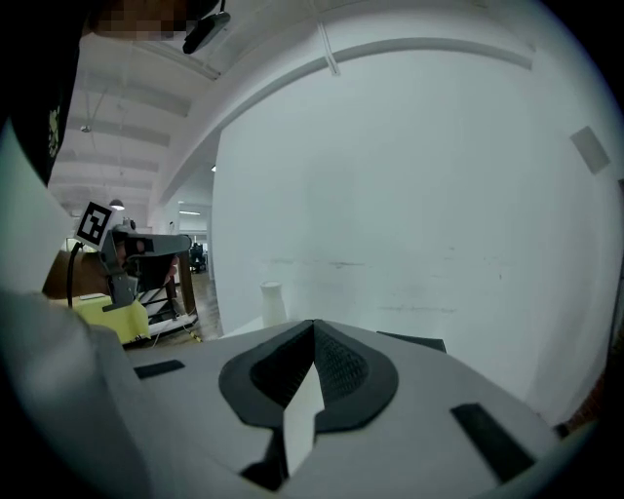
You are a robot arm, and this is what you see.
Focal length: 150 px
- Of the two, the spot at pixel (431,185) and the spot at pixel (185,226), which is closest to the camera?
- the spot at pixel (431,185)
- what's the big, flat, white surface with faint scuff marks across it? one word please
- wall
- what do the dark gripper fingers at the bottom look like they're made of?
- black rubber or plastic
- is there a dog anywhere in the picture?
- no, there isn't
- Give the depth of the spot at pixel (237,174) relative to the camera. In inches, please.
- 32.2 in
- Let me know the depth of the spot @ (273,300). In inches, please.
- 17.7 in
